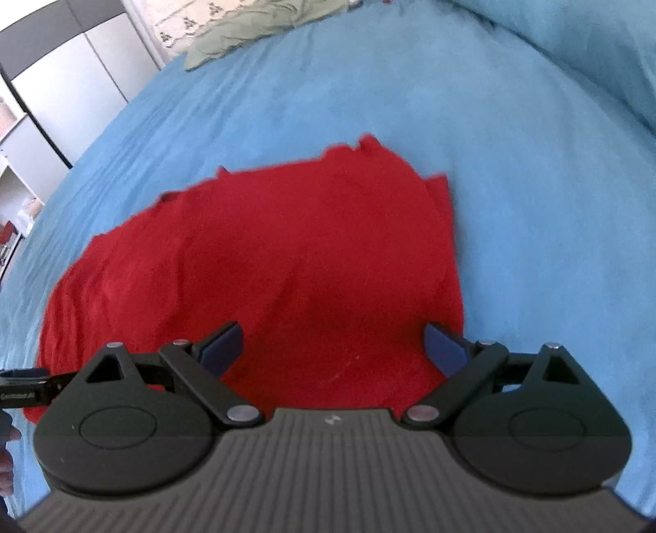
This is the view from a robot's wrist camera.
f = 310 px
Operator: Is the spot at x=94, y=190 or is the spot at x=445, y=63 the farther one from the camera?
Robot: The spot at x=94, y=190.
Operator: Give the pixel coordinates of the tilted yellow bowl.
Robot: I can't tell, because I don't see any tilted yellow bowl.
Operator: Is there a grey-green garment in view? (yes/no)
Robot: yes
